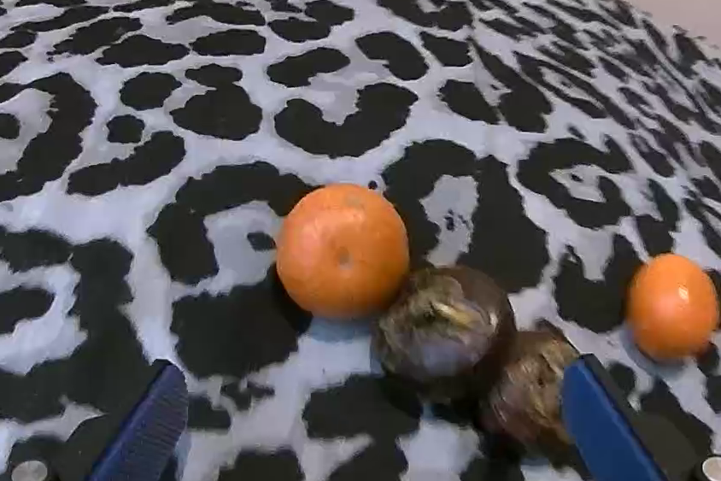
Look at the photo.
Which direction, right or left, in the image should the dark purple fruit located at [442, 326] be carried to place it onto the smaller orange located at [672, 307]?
right

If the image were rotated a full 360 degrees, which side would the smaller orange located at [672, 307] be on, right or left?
right

